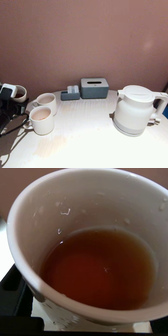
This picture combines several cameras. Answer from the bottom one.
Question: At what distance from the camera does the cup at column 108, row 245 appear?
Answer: 125mm

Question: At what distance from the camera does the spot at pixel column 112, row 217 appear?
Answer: 116mm

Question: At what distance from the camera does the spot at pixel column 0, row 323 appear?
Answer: 58mm

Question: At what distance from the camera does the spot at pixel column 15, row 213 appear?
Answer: 69mm

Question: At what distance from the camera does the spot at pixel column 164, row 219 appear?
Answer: 91mm

